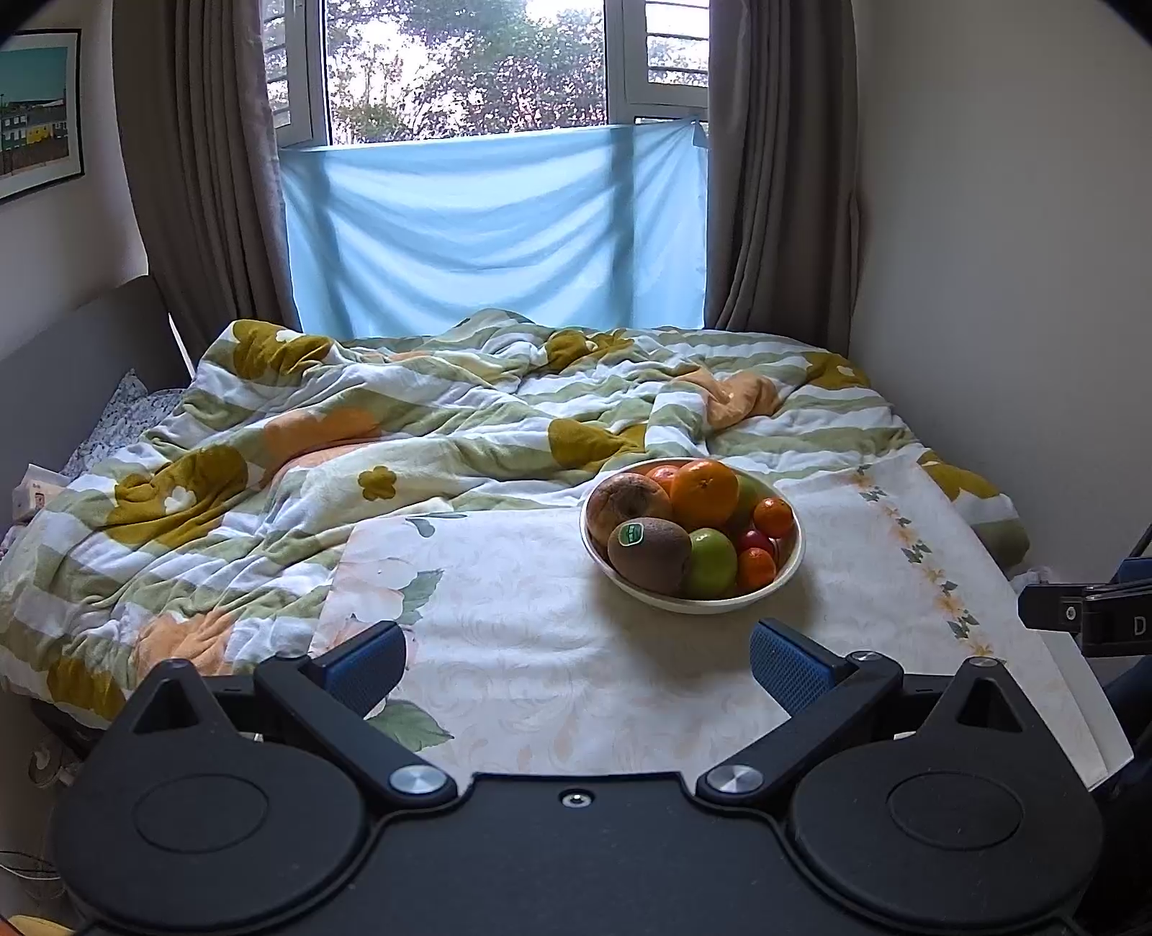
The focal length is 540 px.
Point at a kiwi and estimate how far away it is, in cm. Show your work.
Pixel: (649, 551)
Edge pixels: (608, 543), (688, 563)
Span in the image = sqrt((688 - 608)^2 + (563 - 543)^2) = 82 px
True span ≈ 6.1 cm
Distance = focal length * true span / span in the image = 540 * 6.1 / 82 = 40.2 cm
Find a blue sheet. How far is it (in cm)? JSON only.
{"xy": [582, 225], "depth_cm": 144.8}
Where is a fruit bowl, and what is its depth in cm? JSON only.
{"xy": [793, 544], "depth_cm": 43.5}
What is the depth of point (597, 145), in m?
1.304
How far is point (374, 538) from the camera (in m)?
0.495
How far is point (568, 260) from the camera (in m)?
1.507
